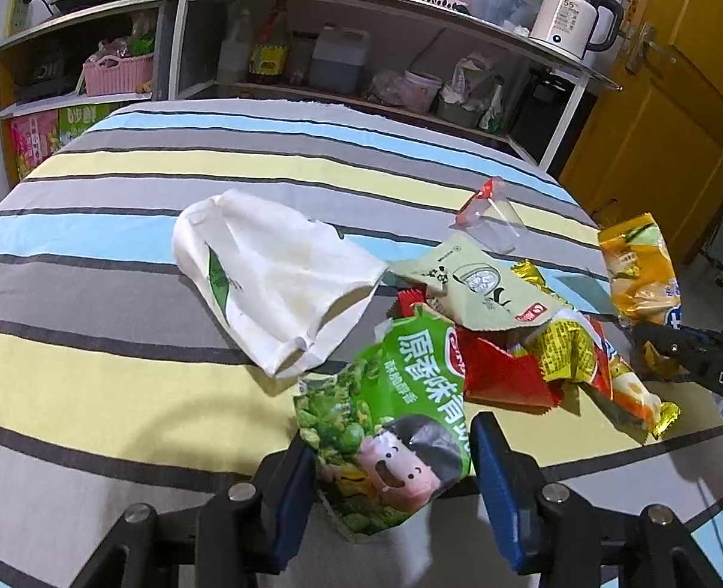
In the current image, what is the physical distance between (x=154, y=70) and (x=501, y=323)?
95.4 cm

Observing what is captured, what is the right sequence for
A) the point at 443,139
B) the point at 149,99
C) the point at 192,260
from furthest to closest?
the point at 149,99
the point at 443,139
the point at 192,260

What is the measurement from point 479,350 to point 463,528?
0.07m

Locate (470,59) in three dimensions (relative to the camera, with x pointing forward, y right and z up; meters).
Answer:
(0.843, 0.282, 0.661)

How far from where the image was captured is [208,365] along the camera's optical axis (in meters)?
0.13

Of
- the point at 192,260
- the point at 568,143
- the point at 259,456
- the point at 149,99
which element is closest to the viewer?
the point at 259,456

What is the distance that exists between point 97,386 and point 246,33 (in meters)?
1.13

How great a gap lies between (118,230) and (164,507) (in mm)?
160

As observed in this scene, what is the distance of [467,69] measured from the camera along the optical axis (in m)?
0.88

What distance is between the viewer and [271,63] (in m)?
0.94

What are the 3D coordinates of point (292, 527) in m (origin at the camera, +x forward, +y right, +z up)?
(0.073, -0.017, -0.054)

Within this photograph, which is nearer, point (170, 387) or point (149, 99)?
point (170, 387)

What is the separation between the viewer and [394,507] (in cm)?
8.9

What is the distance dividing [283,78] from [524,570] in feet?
4.05

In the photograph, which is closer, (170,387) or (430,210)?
(170,387)

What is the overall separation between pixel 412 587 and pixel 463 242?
0.556 ft

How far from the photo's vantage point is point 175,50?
663 mm

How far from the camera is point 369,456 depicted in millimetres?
91

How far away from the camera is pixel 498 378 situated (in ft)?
0.45

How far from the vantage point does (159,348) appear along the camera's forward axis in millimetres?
133

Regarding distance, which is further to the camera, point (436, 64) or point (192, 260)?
point (436, 64)

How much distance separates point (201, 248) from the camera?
0.13 metres

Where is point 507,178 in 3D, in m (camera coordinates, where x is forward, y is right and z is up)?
(0.371, 0.158, 0.130)
